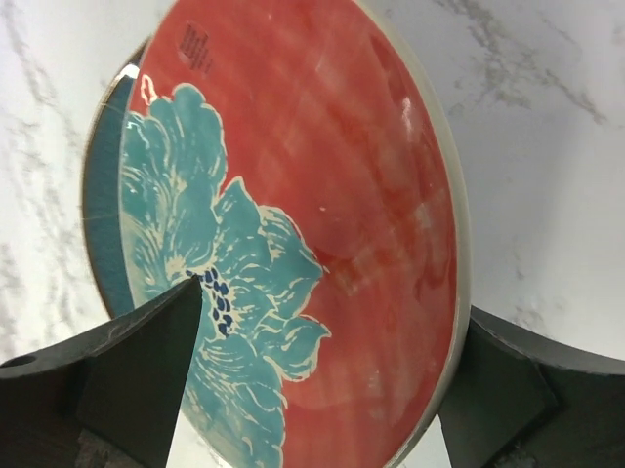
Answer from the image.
Q: Calculate the distance from the spot at (186, 275) to the spot at (525, 399). Give it in millimeters. No need to be exact. Format: JSON
A: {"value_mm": 183}
Q: Tell me the distance from the viewpoint to the spot at (264, 43). Give it in millimeters. No need to be exact. Format: JSON
A: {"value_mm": 146}
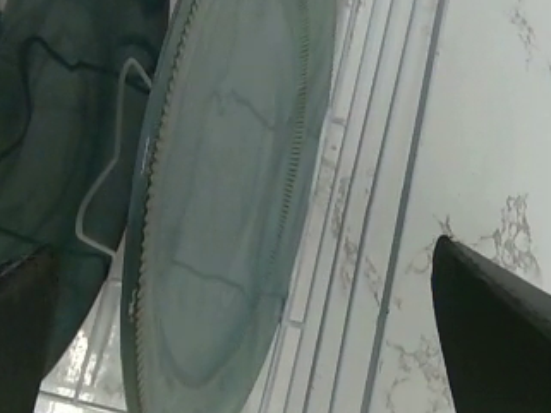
Q: Calculate the distance from the spot at (498, 77) to the spot at (205, 28). Give it in millimeters. No need to be exact. Format: JSON
A: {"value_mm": 268}
Q: Tell me the distance from the viewpoint to the spot at (548, 43). Give it in millimeters. No need to be exact. Format: JSON
A: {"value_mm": 405}
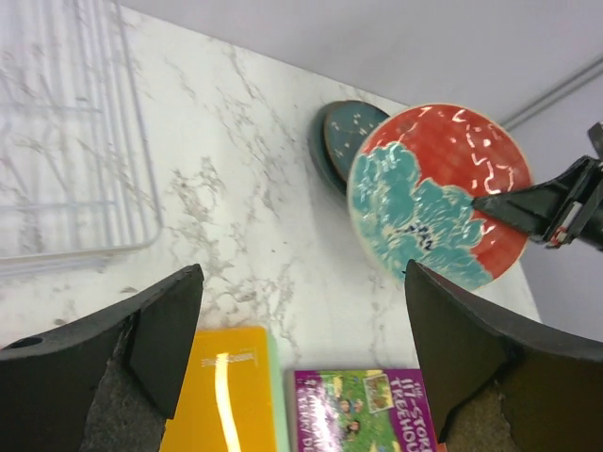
Q: Calculate the distance from the spot at (525, 37) to the spot at (442, 433). Give it in millimeters. No need to be exact. Format: JSON
A: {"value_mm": 753}
Q: Tell me the distance from the viewpoint to the spot at (525, 37). Give it in millimeters. No need to be exact. Format: JSON
A: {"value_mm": 646}
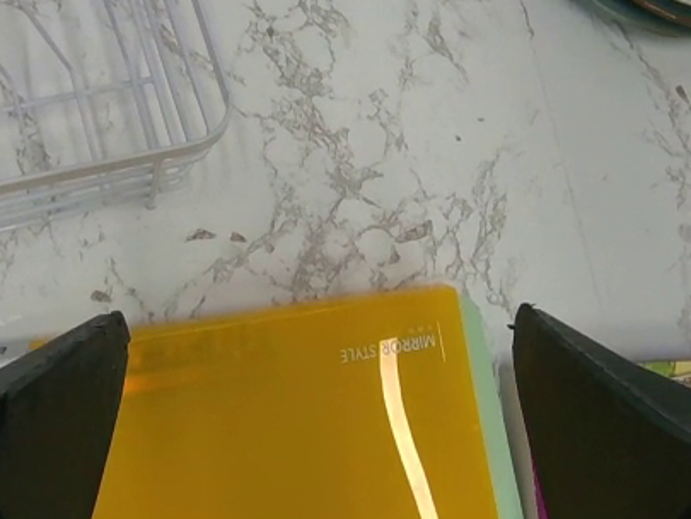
Q: Calculate the distance from the spot at (644, 429) to the spot at (598, 58). Give it in millimeters. No need to be exact. Format: JSON
A: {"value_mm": 438}
Q: Tell me the distance from the viewpoint to the spot at (524, 304). Give it in millimeters. No need to be exact. Format: JSON
A: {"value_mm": 157}
